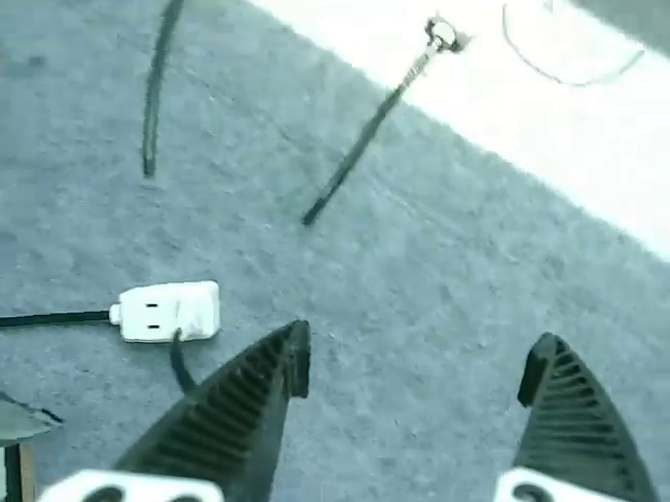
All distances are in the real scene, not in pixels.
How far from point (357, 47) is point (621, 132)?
0.161 m

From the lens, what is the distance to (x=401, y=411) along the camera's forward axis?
10.99 inches

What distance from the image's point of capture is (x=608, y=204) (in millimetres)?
278

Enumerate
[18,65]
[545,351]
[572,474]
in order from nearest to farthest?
[572,474], [545,351], [18,65]

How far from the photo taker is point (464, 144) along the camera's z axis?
272 millimetres

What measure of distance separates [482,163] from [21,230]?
262mm

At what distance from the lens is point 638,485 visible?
0.076 metres

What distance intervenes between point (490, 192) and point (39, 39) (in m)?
0.266

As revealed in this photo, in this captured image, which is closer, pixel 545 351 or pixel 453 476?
pixel 545 351

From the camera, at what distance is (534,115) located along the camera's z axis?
0.898 feet

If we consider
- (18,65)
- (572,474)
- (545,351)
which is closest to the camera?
(572,474)

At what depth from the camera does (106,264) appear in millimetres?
266

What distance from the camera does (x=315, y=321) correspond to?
0.273 metres

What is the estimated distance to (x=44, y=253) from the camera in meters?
0.265

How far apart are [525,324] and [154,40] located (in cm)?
26.6

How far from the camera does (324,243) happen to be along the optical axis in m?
0.271

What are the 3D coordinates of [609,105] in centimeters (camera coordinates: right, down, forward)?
(15.3, -8.5, 27.5)

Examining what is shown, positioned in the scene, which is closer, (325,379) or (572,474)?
(572,474)

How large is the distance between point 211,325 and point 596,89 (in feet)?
0.843

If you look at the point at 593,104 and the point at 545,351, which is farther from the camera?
the point at 593,104

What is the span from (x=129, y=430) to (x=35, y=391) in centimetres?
5.7

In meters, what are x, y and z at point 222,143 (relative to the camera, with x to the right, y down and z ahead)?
(-0.069, -0.061, 0.266)

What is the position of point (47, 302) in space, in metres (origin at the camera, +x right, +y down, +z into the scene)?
(-0.168, 0.029, 0.267)
